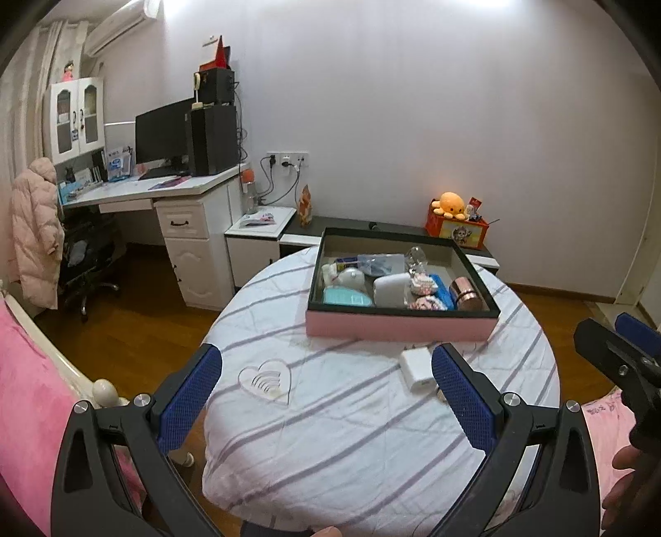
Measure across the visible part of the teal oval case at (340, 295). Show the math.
Actual size ≈ 6.6 cm
Endpoints: (323, 294), (369, 297)
Size in the image = √((369 - 323)² + (297 - 294)²) = 46 px
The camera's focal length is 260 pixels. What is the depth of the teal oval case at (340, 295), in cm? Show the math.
Depth = focal length × actual size / size in the image = 260 × 6.6 / 46 = 37.3 cm
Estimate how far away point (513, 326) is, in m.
0.346
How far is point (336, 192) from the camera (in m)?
1.433
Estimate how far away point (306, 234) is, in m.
1.306
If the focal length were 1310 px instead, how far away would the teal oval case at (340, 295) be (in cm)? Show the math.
Depth = focal length × actual size / size in the image = 1310 × 6.6 / 46 = 188.0 cm
